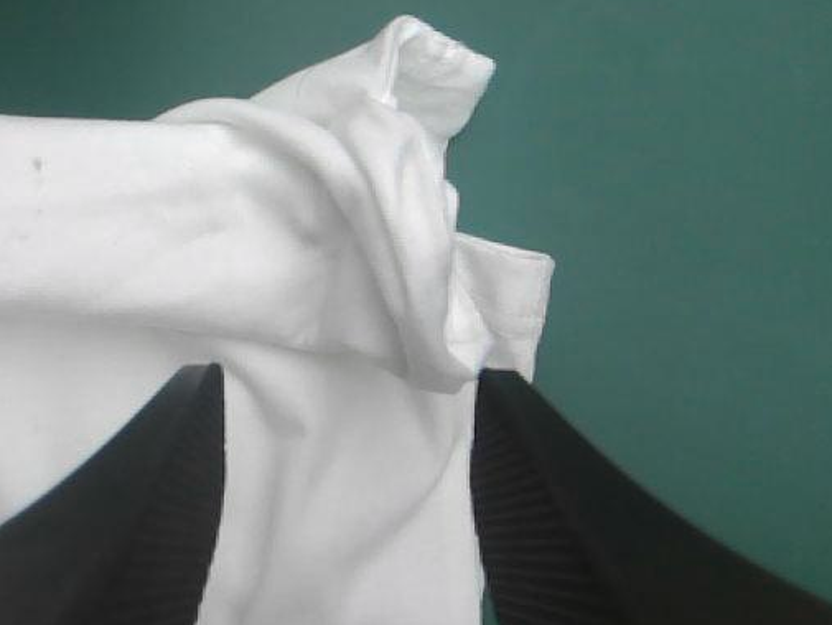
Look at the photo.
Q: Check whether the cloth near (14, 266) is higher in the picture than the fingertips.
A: Yes.
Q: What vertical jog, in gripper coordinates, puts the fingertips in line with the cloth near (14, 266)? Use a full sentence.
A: The up/down move of the end effector in its own frame that lines it up with the cloth near (14, 266) is 2.1cm down.
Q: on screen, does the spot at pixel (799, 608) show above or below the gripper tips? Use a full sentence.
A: In the camera image, the spot at pixel (799, 608) is below the gripper tips.
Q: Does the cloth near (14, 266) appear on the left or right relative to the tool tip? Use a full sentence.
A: The lateral correction needed for the cloth near (14, 266) is to the left.
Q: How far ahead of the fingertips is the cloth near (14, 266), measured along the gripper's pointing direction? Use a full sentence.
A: The axial distance from the jaws to the cloth near (14, 266) is 10.3cm.
